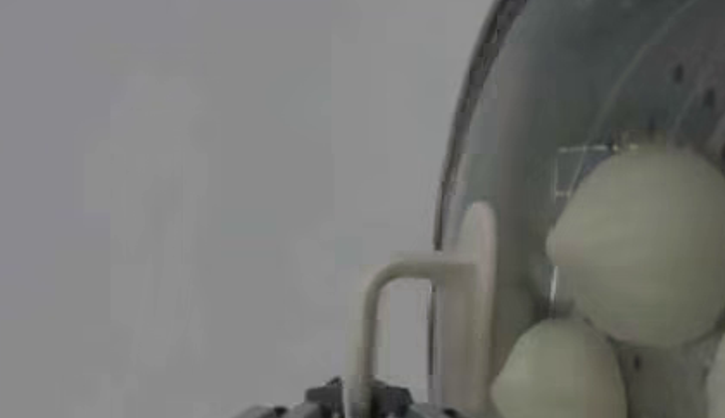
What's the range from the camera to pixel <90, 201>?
Around 472 millimetres
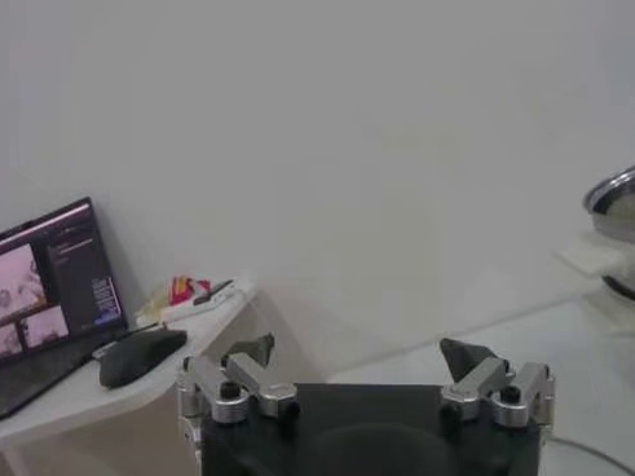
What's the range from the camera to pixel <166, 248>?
Around 782 millimetres
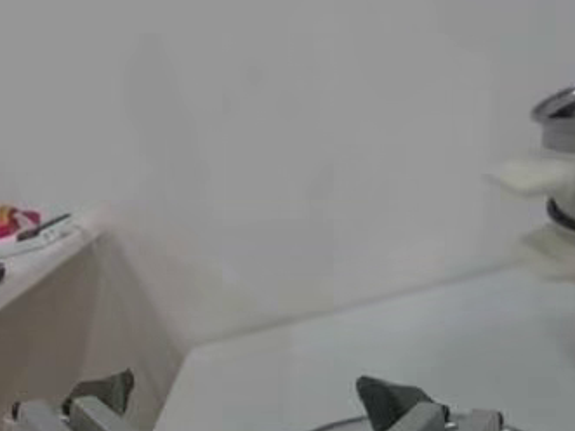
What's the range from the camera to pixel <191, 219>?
Around 739 millimetres
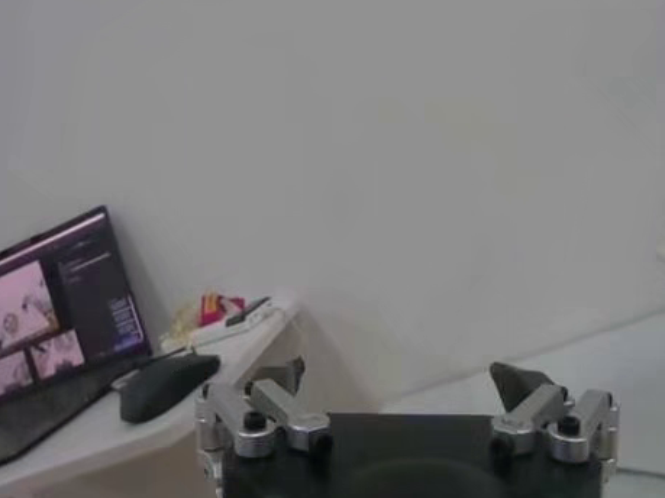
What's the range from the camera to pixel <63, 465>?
Around 465 millimetres
